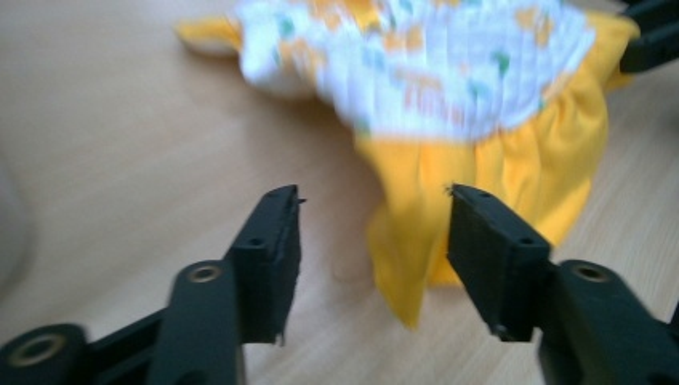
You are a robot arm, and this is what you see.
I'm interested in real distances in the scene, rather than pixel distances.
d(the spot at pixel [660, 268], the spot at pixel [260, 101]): 253 mm
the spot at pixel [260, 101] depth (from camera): 220 mm
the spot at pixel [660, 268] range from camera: 195 mm
